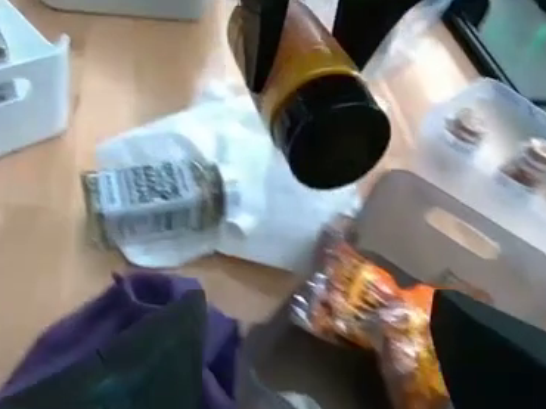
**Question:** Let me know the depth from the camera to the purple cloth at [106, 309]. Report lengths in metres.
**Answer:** 0.257 metres or so.

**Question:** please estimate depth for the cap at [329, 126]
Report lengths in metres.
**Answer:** Roughly 0.195 metres.

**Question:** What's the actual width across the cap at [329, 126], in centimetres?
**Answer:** I'd say 4.3 centimetres.

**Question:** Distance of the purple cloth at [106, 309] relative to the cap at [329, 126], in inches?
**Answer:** 6.0 inches

